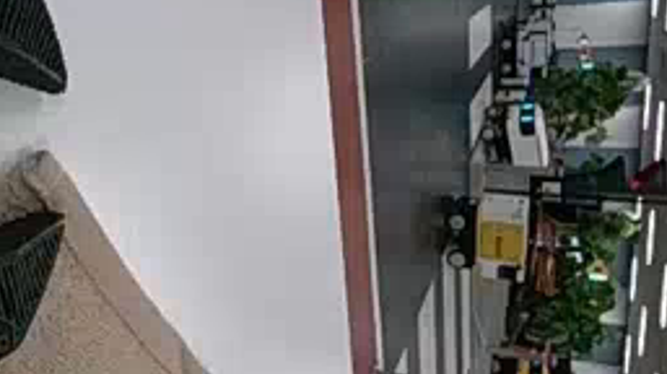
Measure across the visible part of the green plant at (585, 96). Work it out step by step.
True span: about 101.3 cm
Endpoints: (584, 72), (588, 139)
Apparent span = sqrt((588 - 584)^2 + (139 - 72)^2) = 67 px
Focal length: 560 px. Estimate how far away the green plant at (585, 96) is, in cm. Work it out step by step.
Distance = focal length * true span / apparent span = 560 * 101.3 / 67 = 846.7 cm
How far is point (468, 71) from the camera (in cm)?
619.4
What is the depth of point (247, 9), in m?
0.317
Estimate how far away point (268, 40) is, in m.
0.340
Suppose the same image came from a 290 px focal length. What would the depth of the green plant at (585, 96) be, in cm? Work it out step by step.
Distance = focal length * true span / apparent span = 290 * 101.3 / 67 = 438.5 cm
